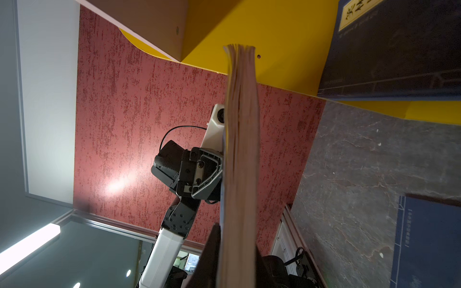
**what correction lines the end effector up with the yellow label at (x=351, y=16)? horizontal and vertical**
Right by 16.8cm, then up by 12.8cm.

**how much distance between gripper fingers and the navy book at (x=394, y=57)**
19.5cm.

**In gripper-forward terms, how far away is the yellow label at (x=351, y=16) from the tips?**
19.8cm.

